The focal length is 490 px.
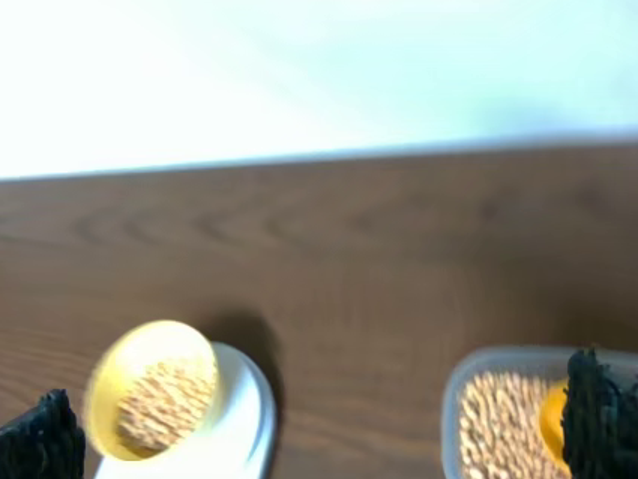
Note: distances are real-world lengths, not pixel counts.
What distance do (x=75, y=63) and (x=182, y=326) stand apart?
1.164 ft

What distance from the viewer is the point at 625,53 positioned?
0.443m

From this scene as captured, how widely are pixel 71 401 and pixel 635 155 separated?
0.641 m

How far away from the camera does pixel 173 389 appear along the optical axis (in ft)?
1.389

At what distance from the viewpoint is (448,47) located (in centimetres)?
46.6

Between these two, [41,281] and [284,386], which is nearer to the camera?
[284,386]

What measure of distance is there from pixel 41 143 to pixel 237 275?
1.281ft

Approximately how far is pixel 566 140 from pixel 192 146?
0.449m

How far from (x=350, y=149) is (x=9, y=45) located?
416 millimetres

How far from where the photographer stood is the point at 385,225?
53.4 centimetres

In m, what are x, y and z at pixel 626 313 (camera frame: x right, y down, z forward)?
(0.261, 0.063, 0.418)

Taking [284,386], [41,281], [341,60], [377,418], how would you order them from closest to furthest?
[377,418]
[284,386]
[341,60]
[41,281]

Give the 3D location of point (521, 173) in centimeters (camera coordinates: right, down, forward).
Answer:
(21.7, -7.1, 53.0)

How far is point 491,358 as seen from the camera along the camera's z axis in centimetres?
35.6

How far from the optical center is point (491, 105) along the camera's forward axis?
20.21 inches

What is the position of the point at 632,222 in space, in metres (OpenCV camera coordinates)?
(0.295, -0.015, 0.465)

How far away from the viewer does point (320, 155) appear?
24.30 inches

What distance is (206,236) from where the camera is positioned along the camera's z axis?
1.941ft

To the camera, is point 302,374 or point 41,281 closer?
point 302,374

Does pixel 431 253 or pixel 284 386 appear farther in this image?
pixel 431 253

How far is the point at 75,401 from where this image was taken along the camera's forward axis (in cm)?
50.3

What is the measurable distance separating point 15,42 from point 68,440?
612 mm

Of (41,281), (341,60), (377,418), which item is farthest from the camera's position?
(41,281)
